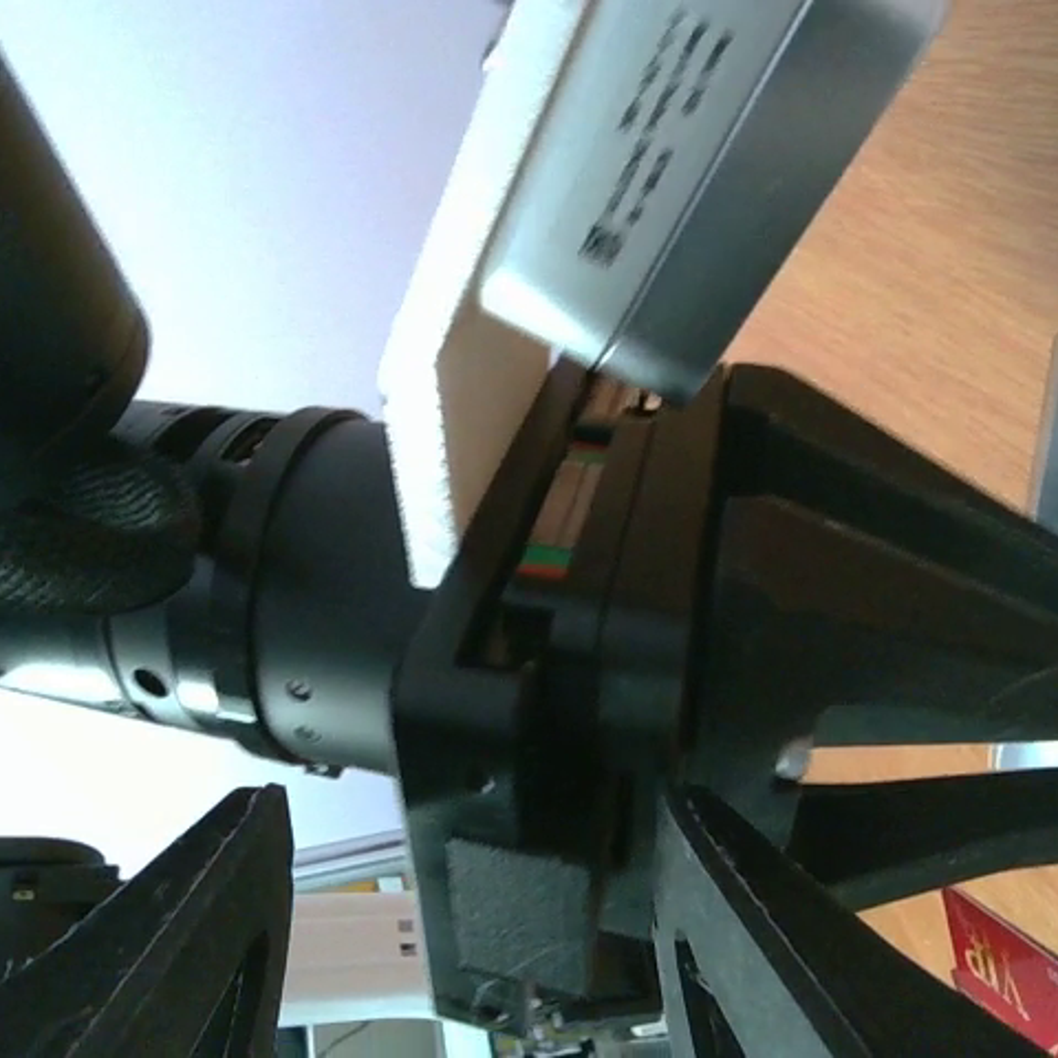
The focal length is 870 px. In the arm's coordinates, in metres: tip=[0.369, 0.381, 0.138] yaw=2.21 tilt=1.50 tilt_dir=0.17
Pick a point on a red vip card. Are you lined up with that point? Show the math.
Red vip card: at (1023, 981)
Where the gripper would land if it went straight down: (545, 817)
Gap right in the picture: about 0.107 m
Gap up in the picture: about -0.137 m
Picture right, in the arm's axes = (cos(yaw), sin(yaw)) = (cos(2.21), sin(2.21)) = (-0.597, 0.803)
Picture up, in the arm's axes = (-sin(yaw), cos(yaw)) = (-0.803, -0.597)
Move = gap right * picture right + gap up * picture up = 0.107 * (-0.597, 0.803) + (-0.137) * (-0.803, -0.597) = (0.046, 0.168) m
Target = tip + move = (0.369, 0.381) + (0.046, 0.168) = (0.415, 0.549) m
Distance to move = sqrt(0.046^2 + 0.168^2) = 0.174 m
Lined up (within 0.02 m)? 0.174 >= 0.02, so no
